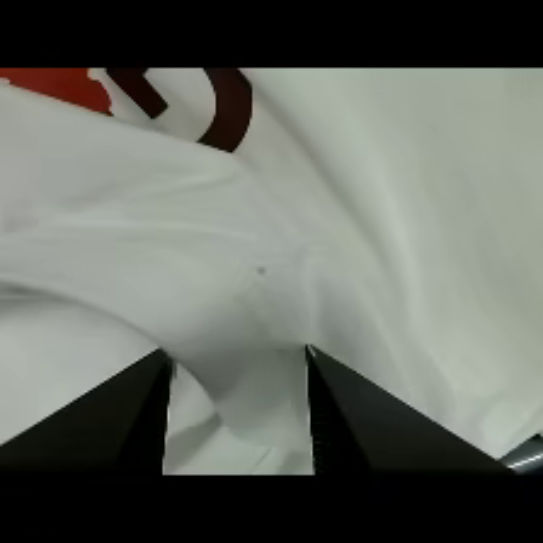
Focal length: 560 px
Question: How far away does the spot at pixel [456, 180] sit from the point where this was shot (cm)? No need to be exact. Just the number.
Answer: 18

Question: The spot at pixel [476, 183] is less than 8cm from camera, true? True or false?
Answer: false

Question: How far is the spot at pixel [454, 209] from the spot at pixel [456, 180] (cm)? No need to be exact. Just the number.
Answer: 1

Question: Where along the depth axis is the spot at pixel [452, 187], counting from the camera (cm)? No need to be exact. Just the number.
Answer: 18

Question: Depth estimate for the spot at pixel [454, 209], please. I need it in cm. No need to be exact. Just the number.
Answer: 18

Question: distance camera the spot at pixel [466, 214]
I need it in cm. No need to be exact. Just the number.
Answer: 18

